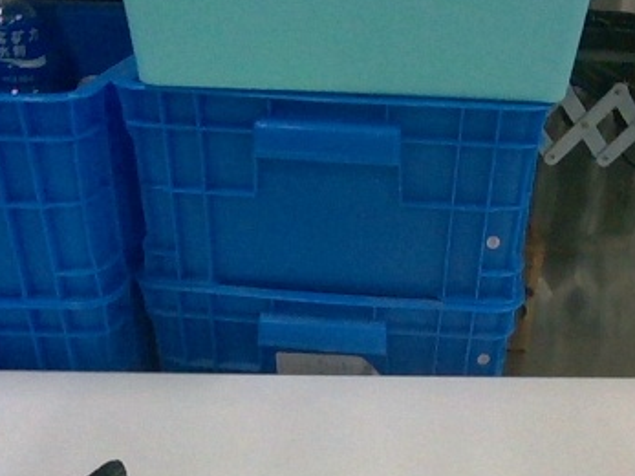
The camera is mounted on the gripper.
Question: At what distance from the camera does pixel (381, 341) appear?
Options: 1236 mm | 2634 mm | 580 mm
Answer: 580 mm

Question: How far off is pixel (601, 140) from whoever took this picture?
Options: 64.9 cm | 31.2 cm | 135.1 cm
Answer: 135.1 cm

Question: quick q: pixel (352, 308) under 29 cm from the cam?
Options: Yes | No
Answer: No

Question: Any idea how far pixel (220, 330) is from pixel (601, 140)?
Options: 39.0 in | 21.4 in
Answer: 39.0 in

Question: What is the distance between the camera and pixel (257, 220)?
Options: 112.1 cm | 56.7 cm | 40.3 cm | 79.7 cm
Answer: 56.7 cm

